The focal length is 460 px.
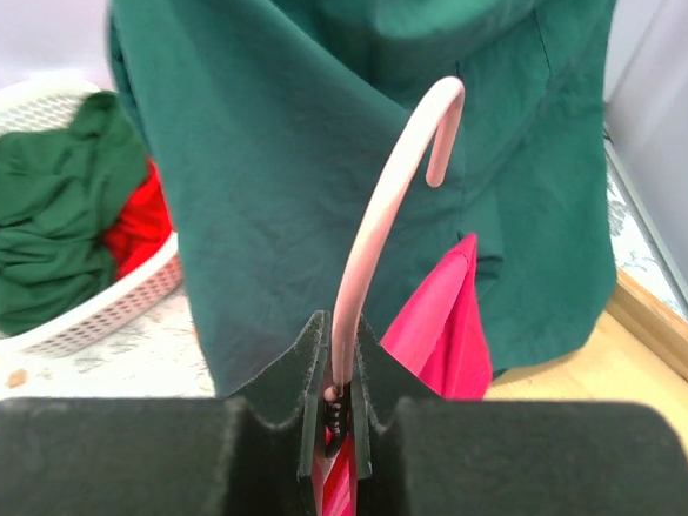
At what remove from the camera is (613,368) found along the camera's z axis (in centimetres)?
45.5

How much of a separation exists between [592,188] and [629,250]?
117 mm

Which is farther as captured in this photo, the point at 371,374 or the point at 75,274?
the point at 75,274

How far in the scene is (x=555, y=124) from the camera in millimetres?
466

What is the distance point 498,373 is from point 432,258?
0.12 m

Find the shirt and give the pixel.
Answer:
(442, 328)

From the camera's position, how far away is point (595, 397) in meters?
0.44

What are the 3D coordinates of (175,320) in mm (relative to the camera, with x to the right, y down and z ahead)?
(-181, 67, 493)

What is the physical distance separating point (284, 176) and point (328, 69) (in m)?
0.06

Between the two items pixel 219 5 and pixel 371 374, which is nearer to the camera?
pixel 371 374

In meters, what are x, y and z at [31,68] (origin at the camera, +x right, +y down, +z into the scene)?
(-0.387, -0.234, 0.565)

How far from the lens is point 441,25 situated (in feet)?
0.71

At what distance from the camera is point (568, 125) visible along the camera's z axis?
471 mm

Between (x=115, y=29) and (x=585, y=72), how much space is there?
42.6 centimetres

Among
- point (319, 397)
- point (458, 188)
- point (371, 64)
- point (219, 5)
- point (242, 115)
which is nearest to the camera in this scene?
point (319, 397)

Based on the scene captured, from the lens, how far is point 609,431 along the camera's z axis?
3.2 centimetres

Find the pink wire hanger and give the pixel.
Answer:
[372,228]

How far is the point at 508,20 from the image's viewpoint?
25.6 cm

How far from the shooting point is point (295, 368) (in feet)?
0.31
